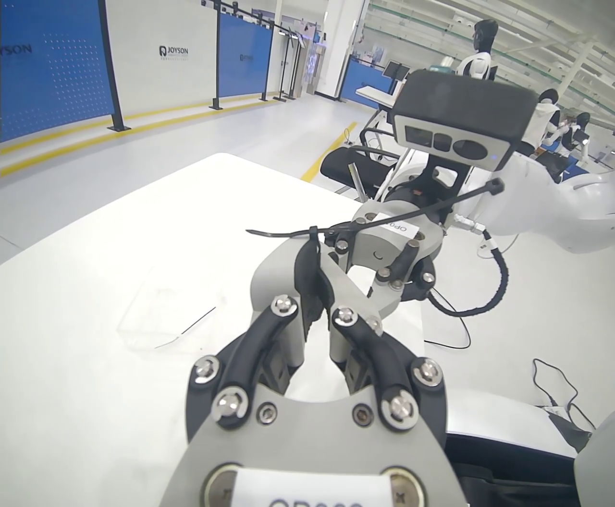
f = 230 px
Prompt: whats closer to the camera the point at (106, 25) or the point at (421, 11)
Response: The point at (106, 25) is closer.

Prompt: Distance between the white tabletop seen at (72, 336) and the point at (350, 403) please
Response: approx 1.1 ft

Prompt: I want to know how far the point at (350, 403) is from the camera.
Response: That's 0.2 ft.

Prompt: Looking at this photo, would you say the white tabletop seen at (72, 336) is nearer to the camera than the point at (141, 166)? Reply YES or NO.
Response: YES

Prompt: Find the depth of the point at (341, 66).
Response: I'd say 15.5 ft.

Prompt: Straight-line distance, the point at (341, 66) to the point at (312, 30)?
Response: I'd say 3.1 ft.

